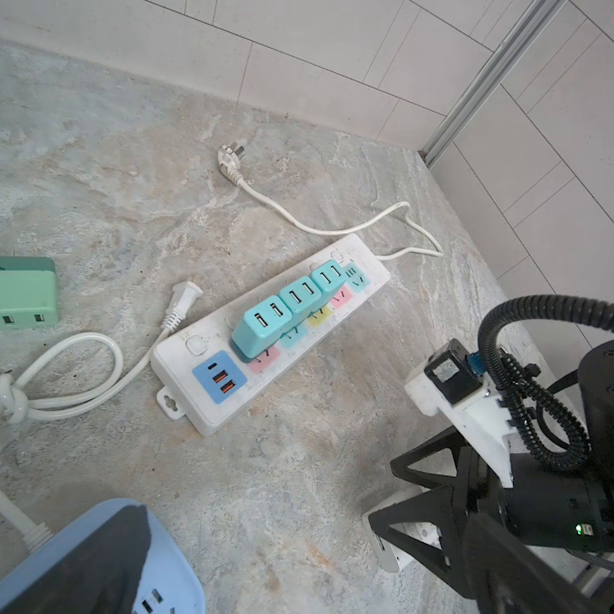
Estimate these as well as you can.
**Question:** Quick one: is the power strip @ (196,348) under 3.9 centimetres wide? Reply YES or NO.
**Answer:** NO

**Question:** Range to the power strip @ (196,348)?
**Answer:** Around 27.9 centimetres.

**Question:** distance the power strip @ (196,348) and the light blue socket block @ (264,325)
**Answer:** 6.0 centimetres or so.

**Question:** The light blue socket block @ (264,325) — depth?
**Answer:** Depth: 26.9 centimetres.

